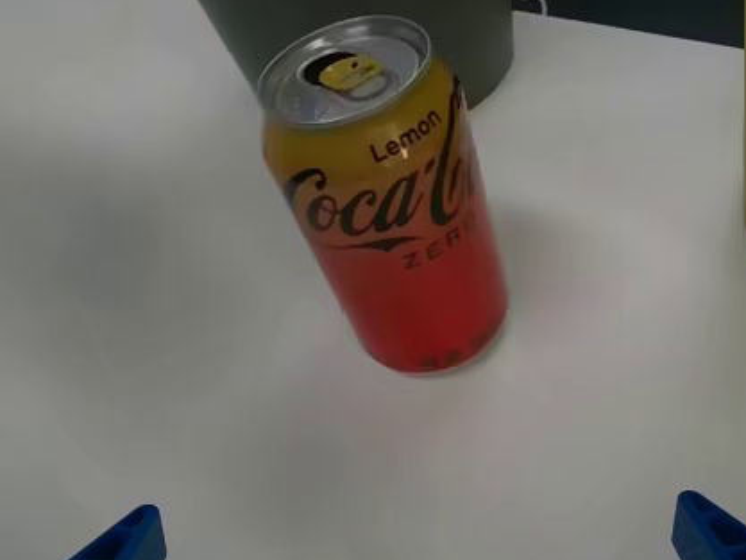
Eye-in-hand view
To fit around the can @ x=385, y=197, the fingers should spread 63 millimetres.
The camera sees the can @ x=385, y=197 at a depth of 215 millimetres.
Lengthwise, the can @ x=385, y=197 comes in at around 134 millimetres.
